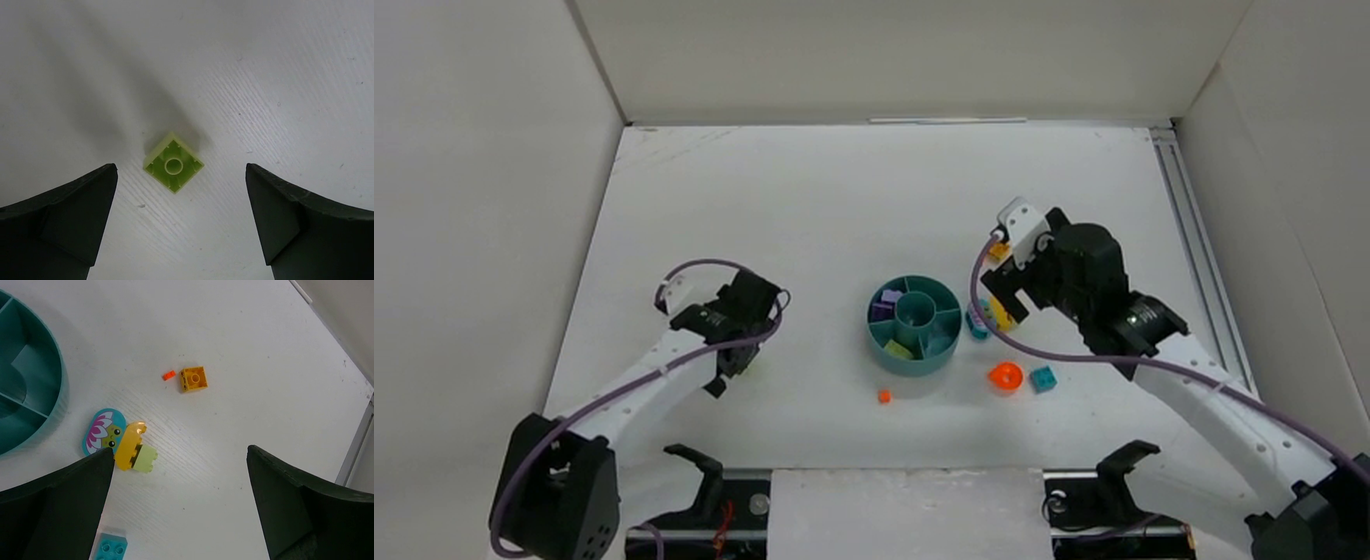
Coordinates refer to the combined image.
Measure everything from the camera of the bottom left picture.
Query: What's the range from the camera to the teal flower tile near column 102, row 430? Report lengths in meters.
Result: 0.263 m, roughly.
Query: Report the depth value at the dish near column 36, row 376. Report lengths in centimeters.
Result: Around 25.1 cm.
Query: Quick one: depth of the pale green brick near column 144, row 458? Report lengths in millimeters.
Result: 279 mm or so.
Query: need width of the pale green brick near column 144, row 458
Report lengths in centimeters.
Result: About 2.1 cm.
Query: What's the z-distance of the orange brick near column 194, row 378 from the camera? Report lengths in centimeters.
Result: 33.4 cm.
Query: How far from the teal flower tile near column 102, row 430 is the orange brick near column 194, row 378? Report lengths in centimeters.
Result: About 14.8 cm.
